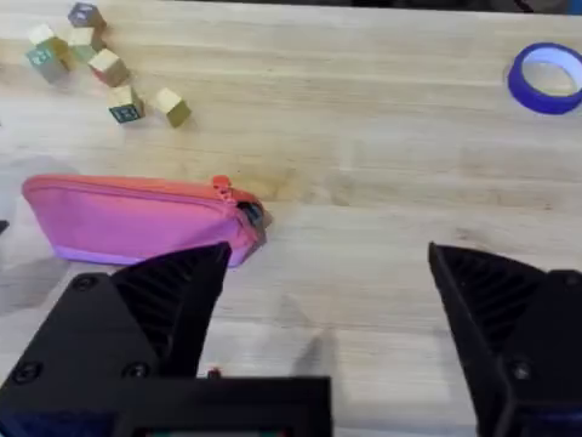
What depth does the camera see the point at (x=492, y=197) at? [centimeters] 49.0 cm.
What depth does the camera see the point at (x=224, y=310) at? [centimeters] 46.6 cm.
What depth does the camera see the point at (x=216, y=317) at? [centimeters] 46.4 cm.
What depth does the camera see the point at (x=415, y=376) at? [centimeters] 42.4 cm.
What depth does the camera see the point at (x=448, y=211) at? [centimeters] 48.8 cm.
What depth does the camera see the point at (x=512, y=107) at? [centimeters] 53.5 cm.
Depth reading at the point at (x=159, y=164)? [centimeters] 54.3 cm.
